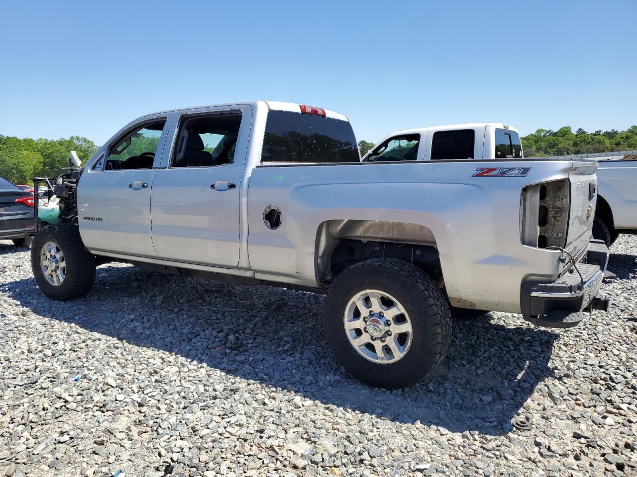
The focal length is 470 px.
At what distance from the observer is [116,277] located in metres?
6.53

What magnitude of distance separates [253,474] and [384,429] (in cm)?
82

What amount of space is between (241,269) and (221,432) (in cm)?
152

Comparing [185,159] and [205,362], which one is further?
[185,159]

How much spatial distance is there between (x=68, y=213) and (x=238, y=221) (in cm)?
311

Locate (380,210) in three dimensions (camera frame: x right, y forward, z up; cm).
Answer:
(41, 312, 19)

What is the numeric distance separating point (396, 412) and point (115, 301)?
373 centimetres

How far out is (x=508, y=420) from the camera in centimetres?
288

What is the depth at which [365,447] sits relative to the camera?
2.58 metres

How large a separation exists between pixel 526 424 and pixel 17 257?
29.0ft

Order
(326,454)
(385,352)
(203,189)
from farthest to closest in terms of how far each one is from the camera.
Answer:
(203,189), (385,352), (326,454)

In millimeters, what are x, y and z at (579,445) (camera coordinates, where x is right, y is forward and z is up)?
(1458, 2607, -1160)

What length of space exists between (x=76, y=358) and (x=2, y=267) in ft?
16.6

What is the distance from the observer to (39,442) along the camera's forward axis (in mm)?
2660

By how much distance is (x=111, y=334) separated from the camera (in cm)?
432

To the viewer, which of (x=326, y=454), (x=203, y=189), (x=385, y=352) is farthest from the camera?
(x=203, y=189)

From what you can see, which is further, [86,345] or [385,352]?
[86,345]

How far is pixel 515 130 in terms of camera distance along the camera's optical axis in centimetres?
772

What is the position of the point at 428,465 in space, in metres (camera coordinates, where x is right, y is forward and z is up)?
(0.57, 2.41, -1.18)

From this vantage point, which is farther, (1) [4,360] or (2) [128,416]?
(1) [4,360]

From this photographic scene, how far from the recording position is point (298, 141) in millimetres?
4371

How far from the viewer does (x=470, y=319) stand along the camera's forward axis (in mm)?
4527

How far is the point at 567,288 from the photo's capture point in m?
2.71
